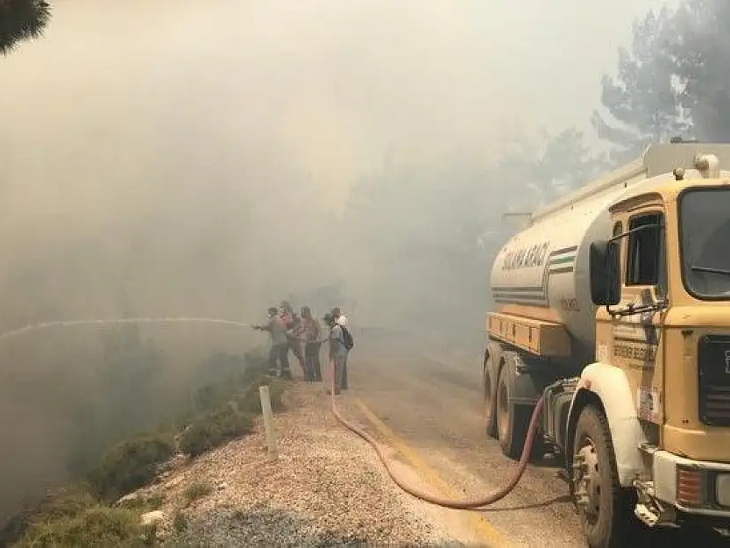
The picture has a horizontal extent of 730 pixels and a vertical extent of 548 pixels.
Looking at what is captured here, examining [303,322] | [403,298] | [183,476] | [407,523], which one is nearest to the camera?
[407,523]

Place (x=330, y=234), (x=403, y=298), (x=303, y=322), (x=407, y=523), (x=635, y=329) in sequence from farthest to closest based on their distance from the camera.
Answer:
(x=330, y=234), (x=403, y=298), (x=303, y=322), (x=407, y=523), (x=635, y=329)

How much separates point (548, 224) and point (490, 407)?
2725 mm

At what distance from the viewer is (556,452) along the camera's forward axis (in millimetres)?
8116

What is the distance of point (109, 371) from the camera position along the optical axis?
34682mm

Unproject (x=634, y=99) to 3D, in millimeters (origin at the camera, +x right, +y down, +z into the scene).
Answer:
(10935, -7069, 29488)

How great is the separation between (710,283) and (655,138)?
27.6 metres

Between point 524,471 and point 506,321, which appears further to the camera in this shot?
point 506,321

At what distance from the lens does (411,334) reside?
42045 millimetres

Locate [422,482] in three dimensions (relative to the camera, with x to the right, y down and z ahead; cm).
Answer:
(56, 203, 702)

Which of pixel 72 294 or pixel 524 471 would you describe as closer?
pixel 524 471

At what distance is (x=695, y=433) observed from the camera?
12.5 ft

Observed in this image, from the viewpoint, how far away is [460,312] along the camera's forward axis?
163 feet

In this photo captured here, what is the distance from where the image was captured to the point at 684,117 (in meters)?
25.6

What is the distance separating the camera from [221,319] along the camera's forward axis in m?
64.8

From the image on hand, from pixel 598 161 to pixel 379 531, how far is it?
4039cm

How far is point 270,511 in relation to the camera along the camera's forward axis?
5.95 m

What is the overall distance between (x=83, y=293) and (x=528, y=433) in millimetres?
78021

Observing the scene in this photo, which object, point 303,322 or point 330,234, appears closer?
point 303,322

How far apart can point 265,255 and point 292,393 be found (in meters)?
58.1

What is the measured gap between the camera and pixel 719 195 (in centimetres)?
428

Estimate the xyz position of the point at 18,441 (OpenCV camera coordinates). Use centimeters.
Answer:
(-1518, 734, 3126)

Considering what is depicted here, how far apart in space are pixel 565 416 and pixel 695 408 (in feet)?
8.79
